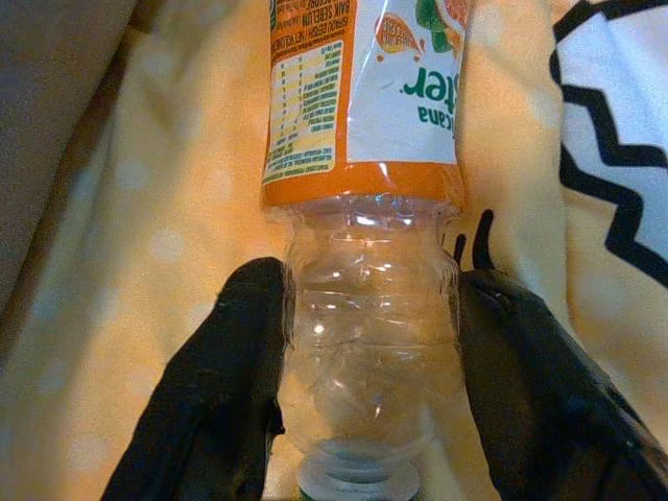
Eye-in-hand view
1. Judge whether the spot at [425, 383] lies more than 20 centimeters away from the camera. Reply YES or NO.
NO
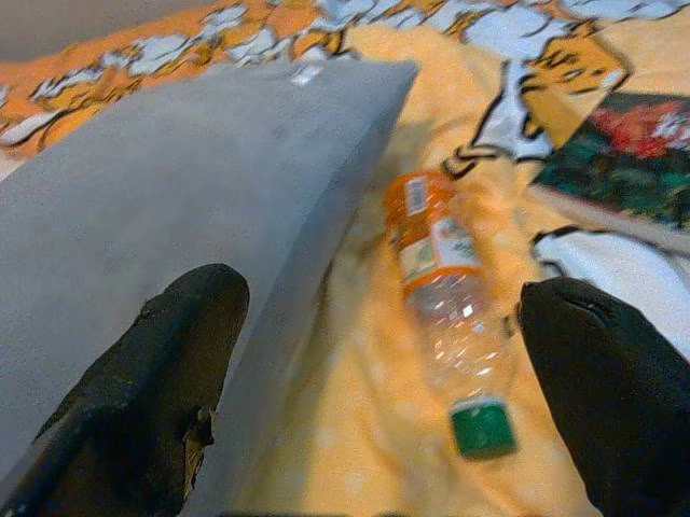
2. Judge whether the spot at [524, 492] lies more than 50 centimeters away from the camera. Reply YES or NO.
NO
